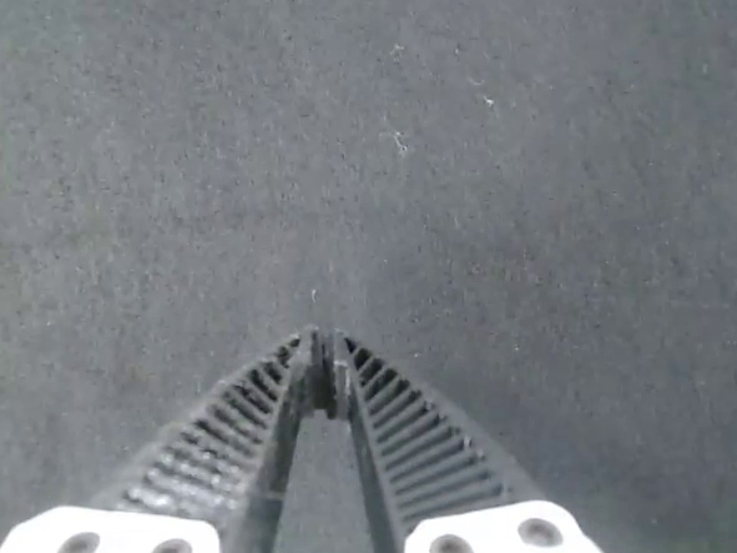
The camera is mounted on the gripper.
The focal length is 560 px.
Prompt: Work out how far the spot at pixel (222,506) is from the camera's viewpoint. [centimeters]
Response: Close to 8.2 centimeters.

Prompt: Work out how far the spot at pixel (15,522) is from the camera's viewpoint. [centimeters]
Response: Close to 15.5 centimeters.

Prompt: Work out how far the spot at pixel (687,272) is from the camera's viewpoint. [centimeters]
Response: Close to 15.3 centimeters.

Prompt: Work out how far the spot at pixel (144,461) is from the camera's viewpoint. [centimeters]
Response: Close to 8.8 centimeters.

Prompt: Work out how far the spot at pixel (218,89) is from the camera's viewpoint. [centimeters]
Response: Close to 16.8 centimeters.

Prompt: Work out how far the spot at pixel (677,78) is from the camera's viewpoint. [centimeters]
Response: Close to 16.1 centimeters.

